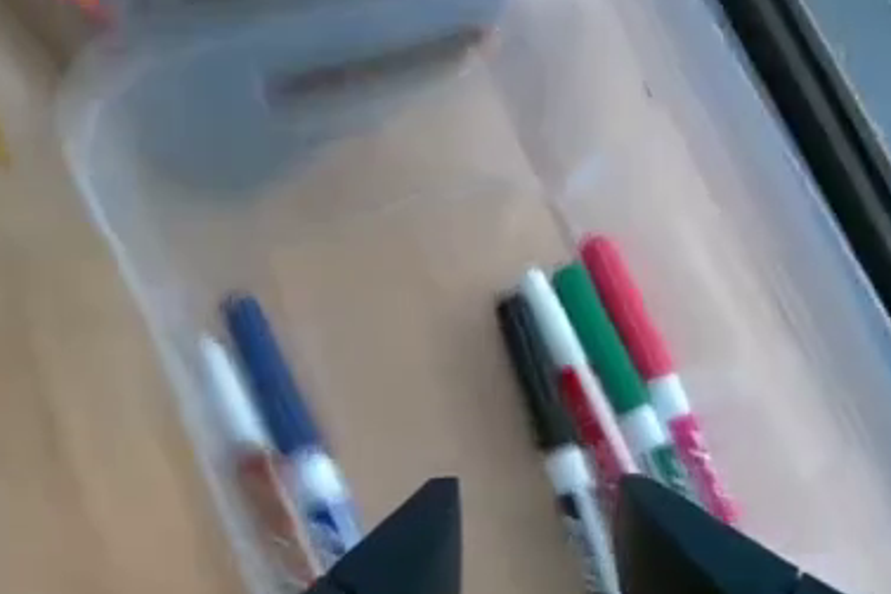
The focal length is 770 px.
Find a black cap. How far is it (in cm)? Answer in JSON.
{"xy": [518, 325], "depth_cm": 21.2}
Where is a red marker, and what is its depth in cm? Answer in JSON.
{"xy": [603, 259], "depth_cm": 22.1}
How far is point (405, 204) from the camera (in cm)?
22.6
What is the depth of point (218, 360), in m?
0.19
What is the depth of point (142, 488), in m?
0.19
